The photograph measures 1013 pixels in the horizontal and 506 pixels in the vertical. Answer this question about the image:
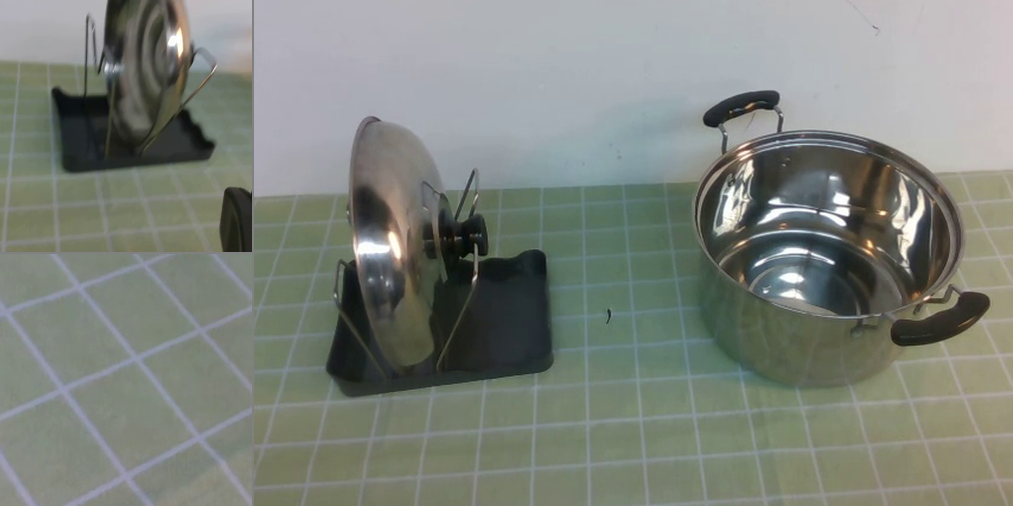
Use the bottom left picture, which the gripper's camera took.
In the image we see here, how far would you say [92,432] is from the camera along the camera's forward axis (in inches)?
12.71

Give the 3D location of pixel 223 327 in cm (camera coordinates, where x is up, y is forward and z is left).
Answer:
(2.5, 37.3, -4.7)

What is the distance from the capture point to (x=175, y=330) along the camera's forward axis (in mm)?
365

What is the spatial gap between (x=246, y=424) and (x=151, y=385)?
4.5 centimetres

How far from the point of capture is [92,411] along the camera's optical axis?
0.329 metres

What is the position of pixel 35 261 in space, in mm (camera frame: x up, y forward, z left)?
(55, 369, 42)

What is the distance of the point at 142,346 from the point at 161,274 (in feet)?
0.156

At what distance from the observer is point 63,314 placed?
35.5cm

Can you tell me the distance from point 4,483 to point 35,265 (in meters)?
0.114

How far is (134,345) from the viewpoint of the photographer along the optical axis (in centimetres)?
35.4

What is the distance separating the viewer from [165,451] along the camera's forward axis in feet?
1.066

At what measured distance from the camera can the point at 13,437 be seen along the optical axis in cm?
31.3

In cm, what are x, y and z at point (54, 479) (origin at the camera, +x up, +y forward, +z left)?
(-3.9, 30.7, 2.8)

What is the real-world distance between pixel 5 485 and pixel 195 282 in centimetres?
14.6

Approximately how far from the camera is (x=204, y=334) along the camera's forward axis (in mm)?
368

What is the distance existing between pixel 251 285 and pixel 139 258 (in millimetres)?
58

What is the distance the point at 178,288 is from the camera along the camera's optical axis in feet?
1.249
